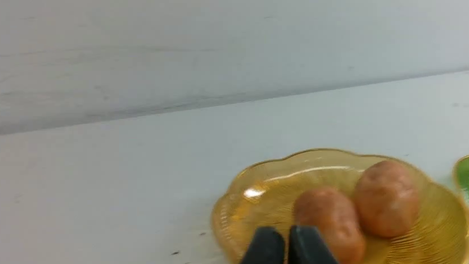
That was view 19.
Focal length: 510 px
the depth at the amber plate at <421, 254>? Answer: Roughly 18.2 inches
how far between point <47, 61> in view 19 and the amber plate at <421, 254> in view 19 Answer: Roughly 21.8 inches
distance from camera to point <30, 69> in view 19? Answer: Roughly 29.0 inches
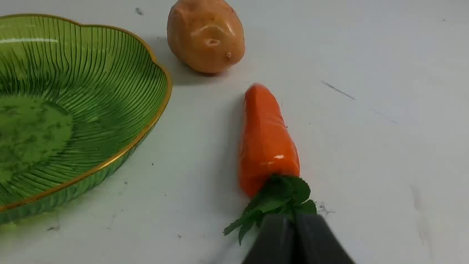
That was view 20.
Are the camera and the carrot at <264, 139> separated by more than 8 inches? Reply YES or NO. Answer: YES
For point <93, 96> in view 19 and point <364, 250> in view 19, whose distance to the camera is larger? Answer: Point <93, 96> in view 19
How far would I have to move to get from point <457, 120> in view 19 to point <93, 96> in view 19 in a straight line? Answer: Roughly 21.5 inches
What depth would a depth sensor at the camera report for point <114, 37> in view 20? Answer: Roughly 17.0 inches
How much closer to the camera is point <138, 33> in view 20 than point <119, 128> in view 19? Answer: 8.7 inches
